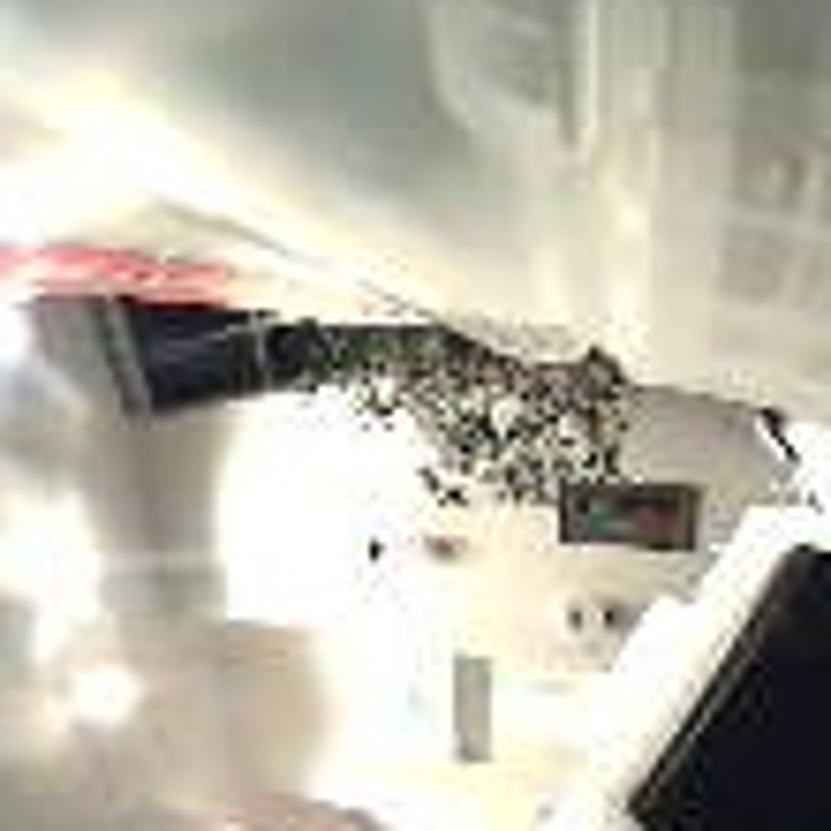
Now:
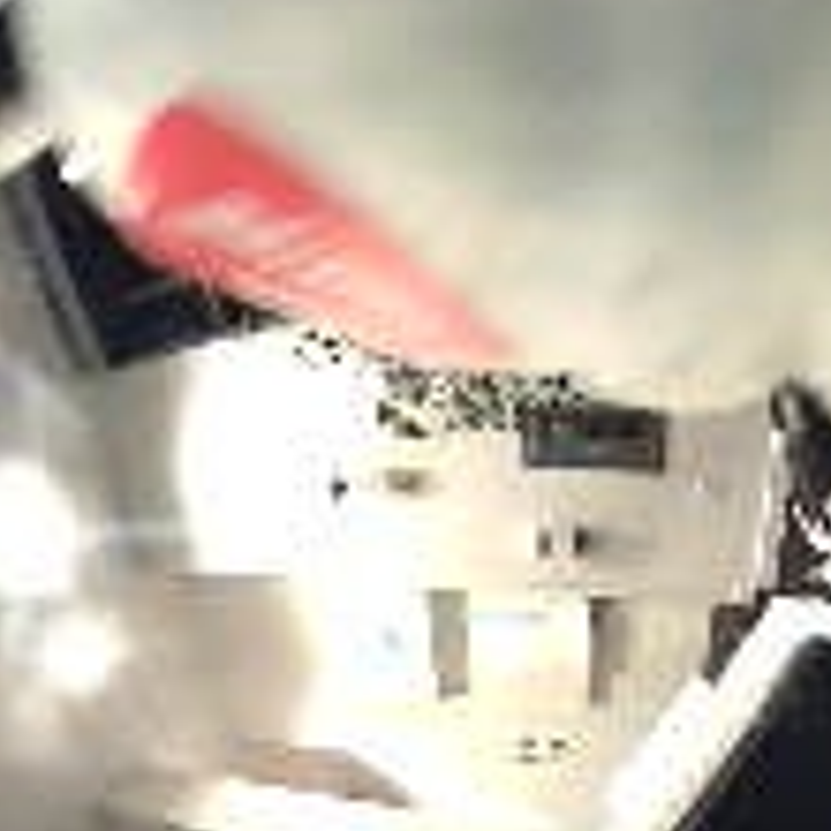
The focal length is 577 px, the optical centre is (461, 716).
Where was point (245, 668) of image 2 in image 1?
[267, 720]
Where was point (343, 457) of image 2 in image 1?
[384, 519]
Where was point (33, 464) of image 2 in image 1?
[71, 493]
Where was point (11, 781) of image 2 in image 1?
[24, 813]
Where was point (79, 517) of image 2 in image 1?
[112, 552]
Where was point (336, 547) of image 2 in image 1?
[367, 606]
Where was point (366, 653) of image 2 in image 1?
[389, 713]
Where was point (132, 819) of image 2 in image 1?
out of view
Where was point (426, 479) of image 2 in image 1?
[464, 547]
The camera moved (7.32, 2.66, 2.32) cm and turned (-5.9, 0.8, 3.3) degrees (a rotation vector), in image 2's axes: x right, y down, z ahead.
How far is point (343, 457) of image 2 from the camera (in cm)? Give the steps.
Match in image 1: (384, 519)
Lens distortion: too large to triangulate
Estimated depth ≈ 272.7 cm
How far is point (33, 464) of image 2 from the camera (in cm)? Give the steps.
Match in image 1: (71, 493)
Lens distortion: too large to triangulate
Estimated depth ≈ 238.5 cm
